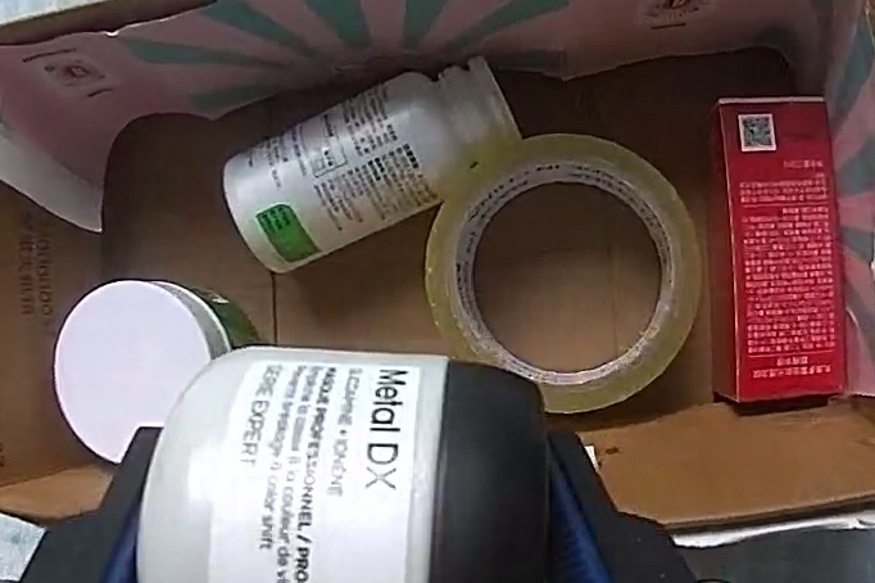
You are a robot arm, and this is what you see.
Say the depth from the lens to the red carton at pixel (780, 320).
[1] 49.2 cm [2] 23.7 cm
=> [2]
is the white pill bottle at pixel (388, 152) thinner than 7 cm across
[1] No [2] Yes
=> [2]
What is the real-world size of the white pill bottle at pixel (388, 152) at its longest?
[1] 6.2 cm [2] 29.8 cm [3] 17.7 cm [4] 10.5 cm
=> [4]
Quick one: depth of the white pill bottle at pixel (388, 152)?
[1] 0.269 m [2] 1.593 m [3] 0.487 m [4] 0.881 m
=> [1]
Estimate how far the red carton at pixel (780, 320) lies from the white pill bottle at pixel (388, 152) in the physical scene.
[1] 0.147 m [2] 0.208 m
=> [1]
